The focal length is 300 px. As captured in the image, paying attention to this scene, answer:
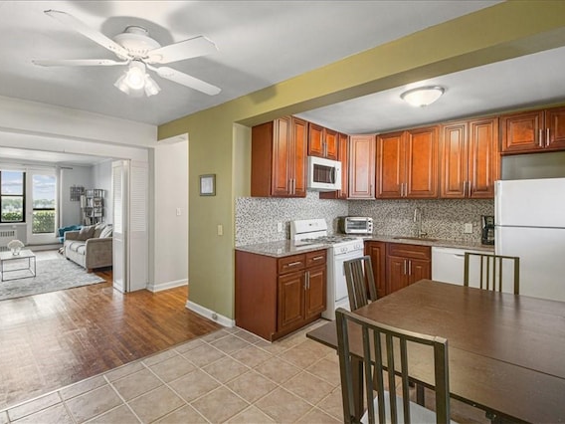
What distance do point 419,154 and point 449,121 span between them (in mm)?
510

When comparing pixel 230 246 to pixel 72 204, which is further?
pixel 72 204

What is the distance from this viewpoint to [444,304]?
184 cm

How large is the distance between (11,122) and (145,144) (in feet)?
4.86

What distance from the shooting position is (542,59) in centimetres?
227

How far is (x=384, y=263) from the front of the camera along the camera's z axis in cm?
414

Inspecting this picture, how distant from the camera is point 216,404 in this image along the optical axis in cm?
207

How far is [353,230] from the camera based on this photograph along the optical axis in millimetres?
4554

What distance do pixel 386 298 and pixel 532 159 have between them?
2918mm

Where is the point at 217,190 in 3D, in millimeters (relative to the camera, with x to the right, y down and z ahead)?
(-750, -246, 3493)

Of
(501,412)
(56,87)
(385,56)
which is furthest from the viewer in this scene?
(56,87)

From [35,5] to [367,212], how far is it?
14.5 feet

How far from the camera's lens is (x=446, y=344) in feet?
2.80

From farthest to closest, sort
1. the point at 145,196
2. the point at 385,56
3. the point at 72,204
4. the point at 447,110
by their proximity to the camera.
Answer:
1. the point at 72,204
2. the point at 145,196
3. the point at 447,110
4. the point at 385,56

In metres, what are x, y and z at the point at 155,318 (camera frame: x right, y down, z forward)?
(-1.49, 1.25, 3.56)

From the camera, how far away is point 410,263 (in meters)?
3.90

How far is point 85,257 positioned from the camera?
5.89m

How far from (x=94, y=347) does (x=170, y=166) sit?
279 cm

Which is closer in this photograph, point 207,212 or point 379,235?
point 207,212

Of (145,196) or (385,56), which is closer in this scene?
(385,56)

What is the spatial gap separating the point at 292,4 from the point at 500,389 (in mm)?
1982

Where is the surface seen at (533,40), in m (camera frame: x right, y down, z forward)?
(1.35, -0.92, 1.65)

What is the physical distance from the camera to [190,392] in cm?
220
